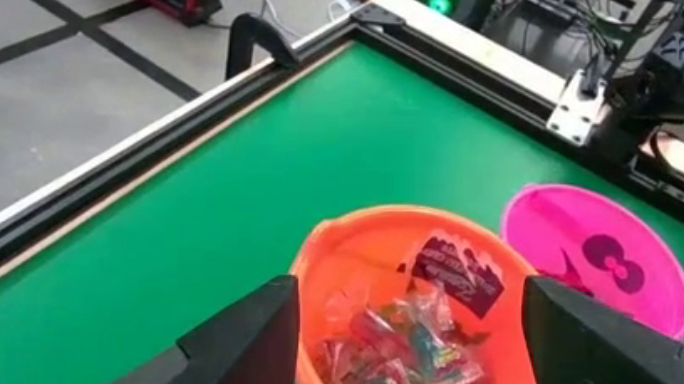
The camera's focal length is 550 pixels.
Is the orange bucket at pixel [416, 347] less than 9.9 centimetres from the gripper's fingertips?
no
